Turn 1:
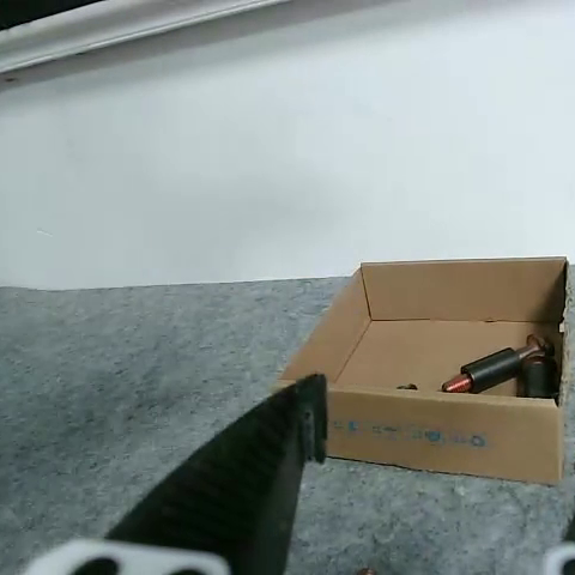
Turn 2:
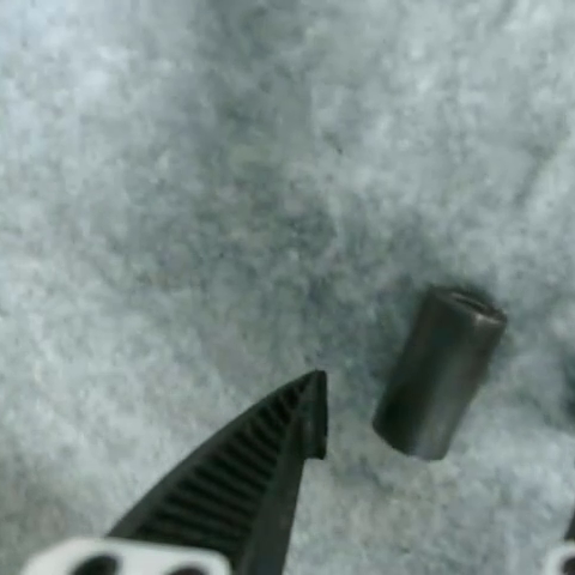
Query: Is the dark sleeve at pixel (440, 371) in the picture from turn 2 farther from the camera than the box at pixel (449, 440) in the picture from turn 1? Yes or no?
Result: no
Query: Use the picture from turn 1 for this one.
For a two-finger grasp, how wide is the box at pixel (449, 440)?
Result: 16.6 cm
